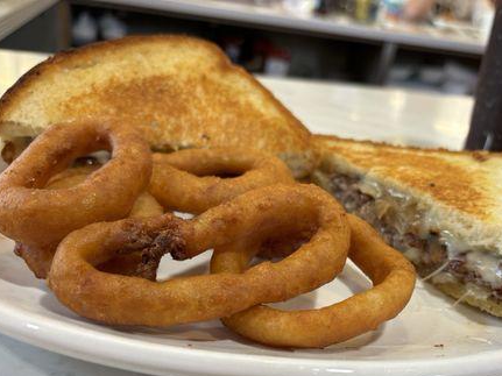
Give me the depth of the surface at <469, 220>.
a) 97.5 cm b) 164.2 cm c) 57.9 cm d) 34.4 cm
d
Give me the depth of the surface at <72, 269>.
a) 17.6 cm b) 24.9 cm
b
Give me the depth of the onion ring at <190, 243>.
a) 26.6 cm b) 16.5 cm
a
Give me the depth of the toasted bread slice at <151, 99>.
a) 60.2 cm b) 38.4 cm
b
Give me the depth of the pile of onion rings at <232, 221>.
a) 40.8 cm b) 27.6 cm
b
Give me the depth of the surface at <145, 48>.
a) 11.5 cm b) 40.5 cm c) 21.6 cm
b
